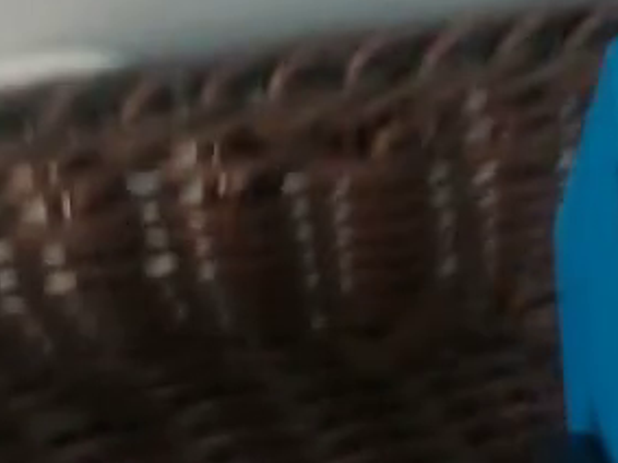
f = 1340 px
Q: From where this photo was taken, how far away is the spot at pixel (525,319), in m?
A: 0.245
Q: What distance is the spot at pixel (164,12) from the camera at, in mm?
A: 291
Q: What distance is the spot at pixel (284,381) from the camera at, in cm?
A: 23.8
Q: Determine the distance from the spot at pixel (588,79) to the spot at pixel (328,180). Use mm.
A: 44
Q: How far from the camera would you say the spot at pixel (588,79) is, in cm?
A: 20.7
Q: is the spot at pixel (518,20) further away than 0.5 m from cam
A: no
